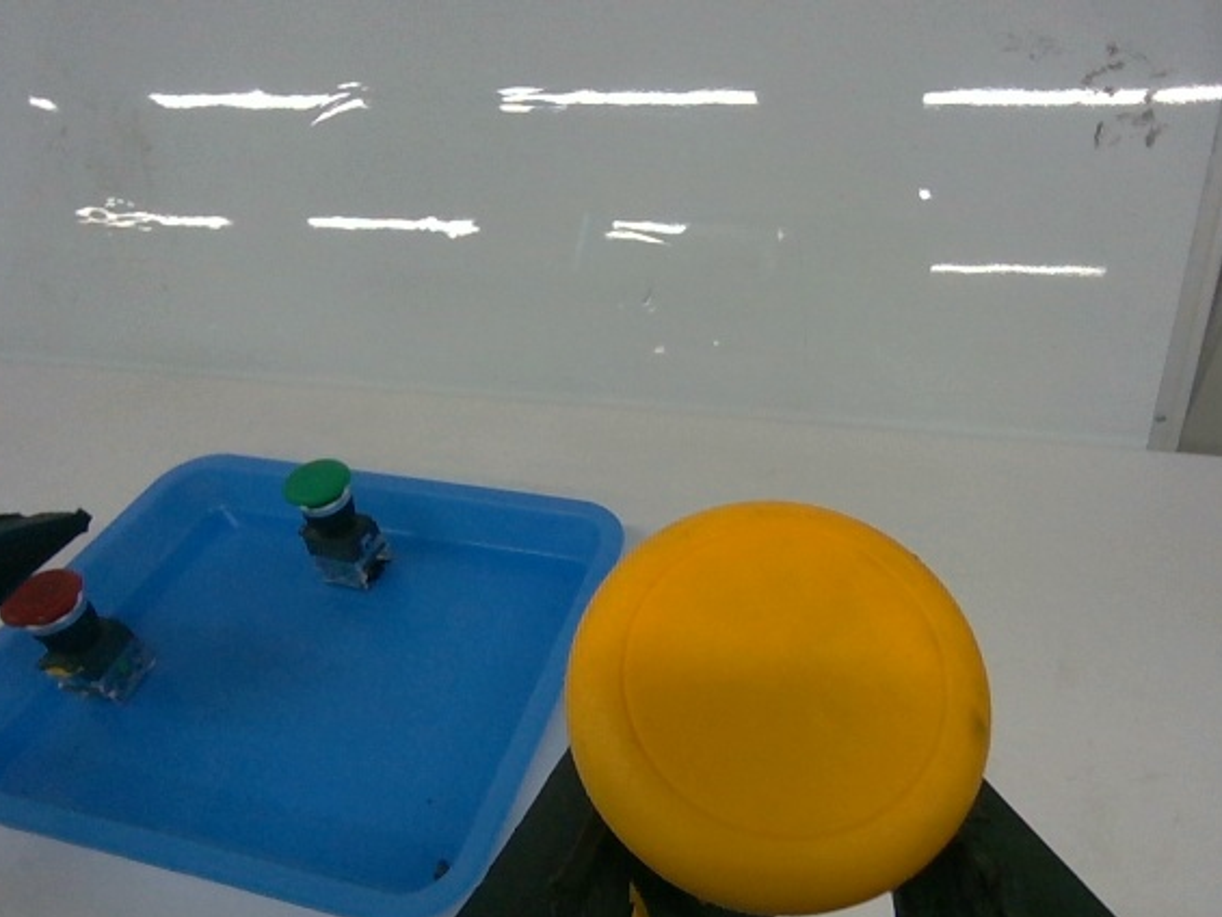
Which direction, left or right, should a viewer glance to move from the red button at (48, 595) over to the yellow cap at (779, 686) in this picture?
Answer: Right.
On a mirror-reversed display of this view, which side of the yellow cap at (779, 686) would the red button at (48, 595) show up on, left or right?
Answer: Right.
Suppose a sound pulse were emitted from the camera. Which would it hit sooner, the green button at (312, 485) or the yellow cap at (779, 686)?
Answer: The yellow cap.
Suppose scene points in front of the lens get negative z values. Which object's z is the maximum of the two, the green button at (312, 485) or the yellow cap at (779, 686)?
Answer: The yellow cap.
